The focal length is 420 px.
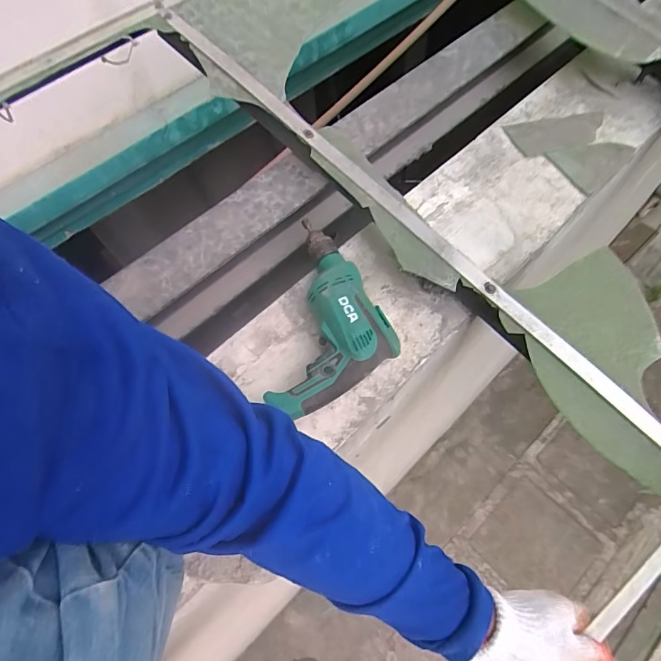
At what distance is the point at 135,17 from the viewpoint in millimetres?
723

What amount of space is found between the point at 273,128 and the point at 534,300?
0.51 metres

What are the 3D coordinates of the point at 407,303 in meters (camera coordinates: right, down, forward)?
(0.119, -0.042, 0.643)

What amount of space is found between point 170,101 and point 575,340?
56.16 inches

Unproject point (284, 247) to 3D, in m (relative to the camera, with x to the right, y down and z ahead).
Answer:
(-0.081, -0.146, 0.736)

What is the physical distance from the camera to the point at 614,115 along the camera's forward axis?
30.48 inches

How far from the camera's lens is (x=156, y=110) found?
4.528ft

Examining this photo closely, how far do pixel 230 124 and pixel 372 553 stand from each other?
1478 millimetres

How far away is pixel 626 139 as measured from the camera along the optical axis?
0.74 meters

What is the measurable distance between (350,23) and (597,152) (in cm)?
121.0

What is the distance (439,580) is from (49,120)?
1594 millimetres

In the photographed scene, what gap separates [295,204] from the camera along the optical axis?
2.230ft

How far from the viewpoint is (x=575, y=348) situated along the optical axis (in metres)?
0.54

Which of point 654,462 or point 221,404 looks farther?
point 654,462

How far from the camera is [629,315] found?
564 mm

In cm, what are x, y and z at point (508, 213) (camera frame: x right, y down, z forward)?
(30.2, -19.8, 70.9)

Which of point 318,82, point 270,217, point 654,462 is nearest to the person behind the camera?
point 654,462

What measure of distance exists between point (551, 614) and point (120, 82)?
149.8cm

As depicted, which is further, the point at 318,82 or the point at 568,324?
the point at 318,82

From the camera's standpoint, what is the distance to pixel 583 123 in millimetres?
775

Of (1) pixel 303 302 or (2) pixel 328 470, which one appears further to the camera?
(1) pixel 303 302

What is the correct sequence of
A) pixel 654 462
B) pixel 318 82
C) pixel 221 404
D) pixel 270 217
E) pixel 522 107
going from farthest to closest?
pixel 318 82 → pixel 522 107 → pixel 270 217 → pixel 654 462 → pixel 221 404

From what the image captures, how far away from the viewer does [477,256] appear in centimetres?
67.0
